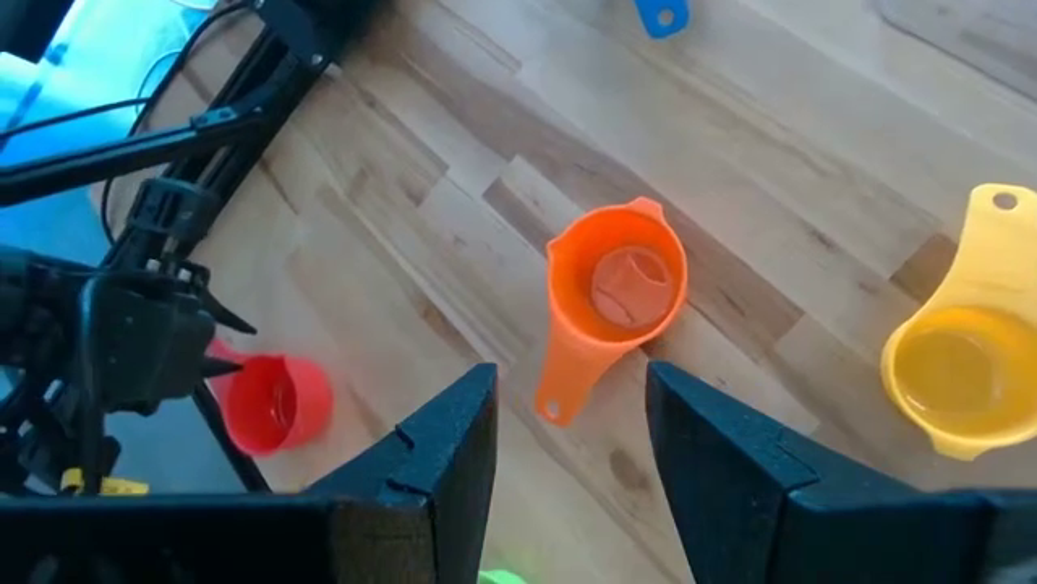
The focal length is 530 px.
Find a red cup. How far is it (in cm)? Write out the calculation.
Position in the image: (276, 398)
Opposite edges: (218, 397), (330, 415)
Span in pixels = sqrt((330 - 218)^2 + (415 - 397)^2) = 113 px
Actual span ≈ 9.2 cm
Distance from the camera = focal length * actual span / span in pixels = 530 * 9.2 / 113 = 43.2 cm
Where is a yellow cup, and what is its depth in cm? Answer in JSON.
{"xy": [960, 354], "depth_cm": 29.0}
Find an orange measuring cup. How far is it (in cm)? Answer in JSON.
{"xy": [618, 261], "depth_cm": 36.9}
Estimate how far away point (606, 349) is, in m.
0.311
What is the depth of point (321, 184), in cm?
48.0
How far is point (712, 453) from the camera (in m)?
0.076
